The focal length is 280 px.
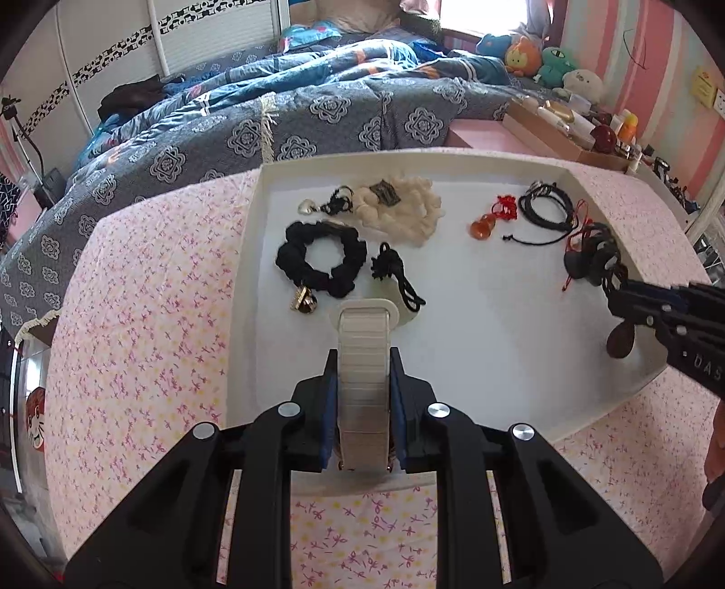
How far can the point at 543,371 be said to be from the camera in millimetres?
154

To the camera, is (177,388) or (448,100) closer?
(177,388)

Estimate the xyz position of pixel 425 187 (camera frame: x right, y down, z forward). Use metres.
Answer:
(0.050, -0.079, 0.206)

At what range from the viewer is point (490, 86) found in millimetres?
563

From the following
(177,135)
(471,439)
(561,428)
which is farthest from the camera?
(177,135)

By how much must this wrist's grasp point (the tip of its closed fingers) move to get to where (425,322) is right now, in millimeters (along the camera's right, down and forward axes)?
(41, -13, 45)

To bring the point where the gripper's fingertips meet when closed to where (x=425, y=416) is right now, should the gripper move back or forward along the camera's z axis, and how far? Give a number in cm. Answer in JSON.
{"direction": "back", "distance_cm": 5.4}

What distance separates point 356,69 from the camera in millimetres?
858

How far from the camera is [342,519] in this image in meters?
0.112

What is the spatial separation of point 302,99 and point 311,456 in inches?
23.37

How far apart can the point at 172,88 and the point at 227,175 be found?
63.66 inches

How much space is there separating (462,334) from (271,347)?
0.121 metres

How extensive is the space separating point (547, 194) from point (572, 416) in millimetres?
228

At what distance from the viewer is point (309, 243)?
0.654ft

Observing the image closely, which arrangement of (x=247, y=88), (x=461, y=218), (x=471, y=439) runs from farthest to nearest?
1. (x=247, y=88)
2. (x=461, y=218)
3. (x=471, y=439)

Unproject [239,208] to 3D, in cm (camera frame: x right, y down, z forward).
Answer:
(-11.4, -7.5, 23.6)

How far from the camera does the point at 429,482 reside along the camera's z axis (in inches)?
4.85

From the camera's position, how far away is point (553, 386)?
14.8cm

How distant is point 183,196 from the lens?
0.254 meters

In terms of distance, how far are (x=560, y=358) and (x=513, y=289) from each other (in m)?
0.064

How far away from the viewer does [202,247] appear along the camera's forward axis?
0.212m

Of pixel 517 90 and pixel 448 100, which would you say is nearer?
pixel 448 100

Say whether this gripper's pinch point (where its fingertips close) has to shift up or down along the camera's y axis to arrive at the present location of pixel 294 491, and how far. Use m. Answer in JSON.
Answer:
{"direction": "down", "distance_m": 0.075}

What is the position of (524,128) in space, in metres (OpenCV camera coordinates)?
(0.373, -0.369, 0.486)

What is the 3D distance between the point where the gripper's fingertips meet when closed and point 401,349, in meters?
0.043

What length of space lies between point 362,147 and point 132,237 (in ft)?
1.580

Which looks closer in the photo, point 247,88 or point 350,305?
point 350,305
